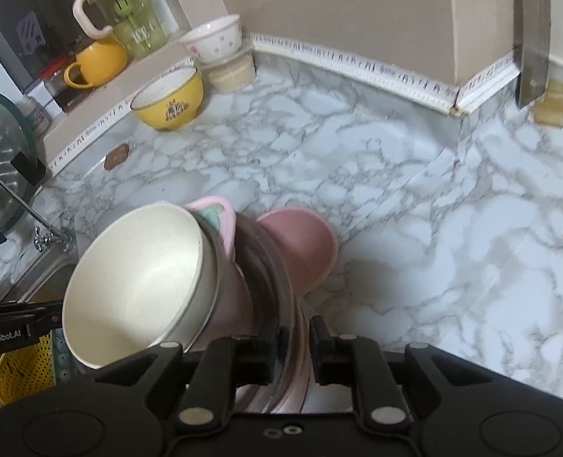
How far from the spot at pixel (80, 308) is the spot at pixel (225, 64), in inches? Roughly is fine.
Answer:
about 18 inches
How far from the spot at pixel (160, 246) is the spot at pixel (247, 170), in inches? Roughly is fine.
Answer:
about 9 inches
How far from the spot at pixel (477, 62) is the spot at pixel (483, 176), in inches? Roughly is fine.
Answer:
about 5 inches
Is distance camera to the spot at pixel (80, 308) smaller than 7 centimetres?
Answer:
no
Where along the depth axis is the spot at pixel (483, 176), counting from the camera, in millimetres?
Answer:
about 280 millimetres
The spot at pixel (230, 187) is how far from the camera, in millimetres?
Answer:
about 378 millimetres
